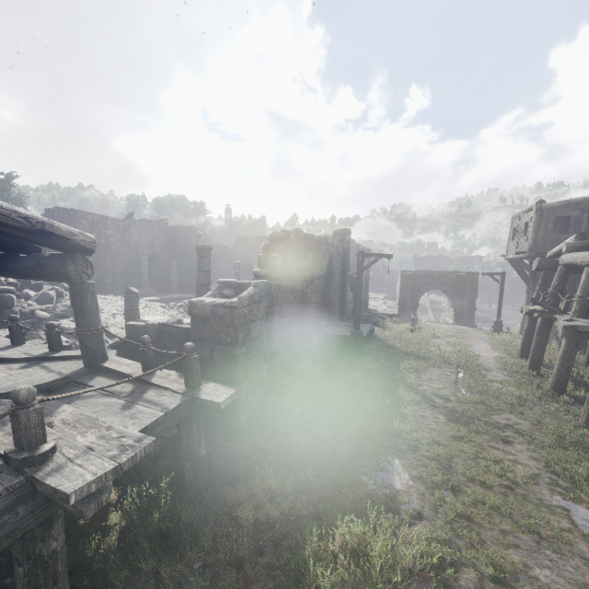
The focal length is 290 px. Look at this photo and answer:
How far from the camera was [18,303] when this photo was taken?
10523mm

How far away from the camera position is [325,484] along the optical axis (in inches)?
218

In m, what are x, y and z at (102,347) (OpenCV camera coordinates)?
(-3.88, 1.07, 5.95)

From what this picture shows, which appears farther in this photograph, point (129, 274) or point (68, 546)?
point (129, 274)

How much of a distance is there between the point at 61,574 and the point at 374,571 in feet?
11.7

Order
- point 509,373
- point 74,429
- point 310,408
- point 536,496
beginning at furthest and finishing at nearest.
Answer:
point 509,373
point 310,408
point 536,496
point 74,429

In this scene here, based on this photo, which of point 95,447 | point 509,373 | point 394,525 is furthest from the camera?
point 509,373

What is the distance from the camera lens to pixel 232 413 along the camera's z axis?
272 inches

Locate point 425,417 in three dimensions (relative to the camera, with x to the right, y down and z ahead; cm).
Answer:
(347, 325, 780)

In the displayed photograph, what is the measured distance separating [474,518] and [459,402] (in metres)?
4.62

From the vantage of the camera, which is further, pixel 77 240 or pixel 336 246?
pixel 336 246

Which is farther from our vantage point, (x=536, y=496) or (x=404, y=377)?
(x=404, y=377)

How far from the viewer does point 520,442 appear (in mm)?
6855

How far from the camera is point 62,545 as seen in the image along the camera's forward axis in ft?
10.9

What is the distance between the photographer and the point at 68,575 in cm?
351

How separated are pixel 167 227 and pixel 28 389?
31096 mm

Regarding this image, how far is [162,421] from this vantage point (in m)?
4.41

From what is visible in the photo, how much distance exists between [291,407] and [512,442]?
5.40 meters

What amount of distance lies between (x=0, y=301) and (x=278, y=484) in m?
11.5

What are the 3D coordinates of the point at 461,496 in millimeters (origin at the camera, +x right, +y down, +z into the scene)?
(2845, 3440, 5016)

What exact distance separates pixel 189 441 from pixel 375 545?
10.6 feet

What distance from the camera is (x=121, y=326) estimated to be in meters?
13.5

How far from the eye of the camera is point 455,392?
9.52m
